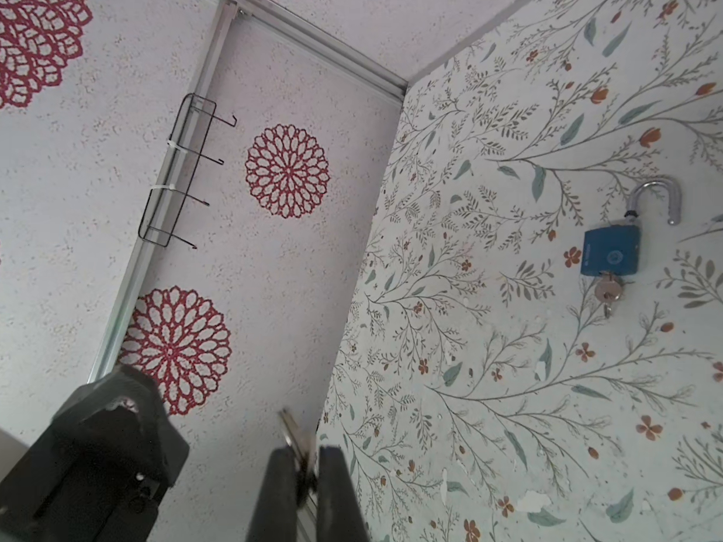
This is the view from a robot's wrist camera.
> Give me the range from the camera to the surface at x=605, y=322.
13.4 in
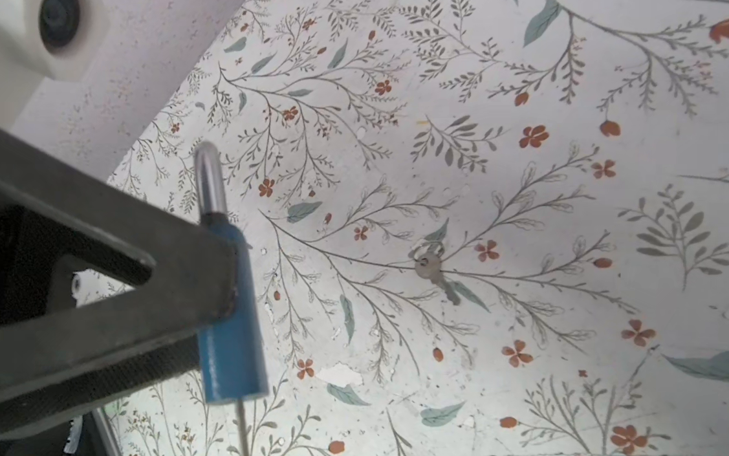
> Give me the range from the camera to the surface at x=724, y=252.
10.4 in
